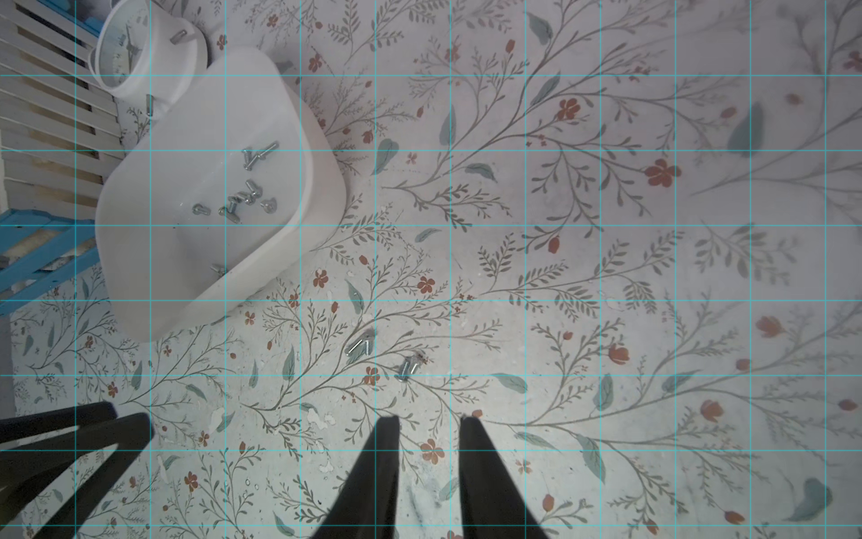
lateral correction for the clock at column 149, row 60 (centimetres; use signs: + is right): -29
